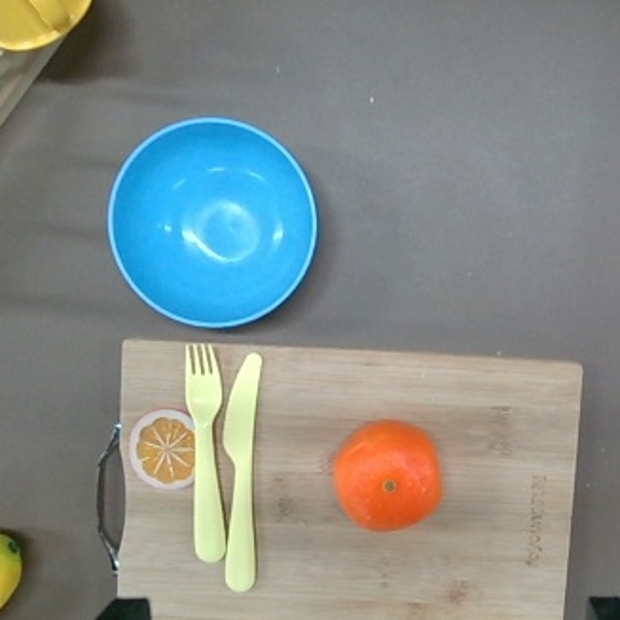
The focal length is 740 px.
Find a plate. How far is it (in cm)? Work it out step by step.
Position in the image: (211, 205)
Endpoints: (212, 118), (212, 327)
Span in the image = 327 - 118 = 209 px
Physical span ≈ 13.5 cm
Depth = focal length * physical span / span in the image = 740 * 13.5 / 209 = 47.8 cm
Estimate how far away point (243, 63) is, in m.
0.517
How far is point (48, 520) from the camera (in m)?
0.538
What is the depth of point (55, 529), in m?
0.539
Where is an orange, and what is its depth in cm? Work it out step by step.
Position in the image: (387, 471)
Endpoints: (376, 421), (397, 527)
Span in the image = sqrt((397 - 376)^2 + (527 - 421)^2) = 108 px
Physical span ≈ 7.1 cm
Depth = focal length * physical span / span in the image = 740 * 7.1 / 108 = 48.6 cm
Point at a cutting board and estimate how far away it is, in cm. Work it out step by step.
Position in the image: (455, 592)
Endpoints: (125, 498), (569, 519)
Span in the image = sqrt((569 - 125)^2 + (519 - 498)^2) = 444 px
Physical span ≈ 32.0 cm
Depth = focal length * physical span / span in the image = 740 * 32.0 / 444 = 53.3 cm
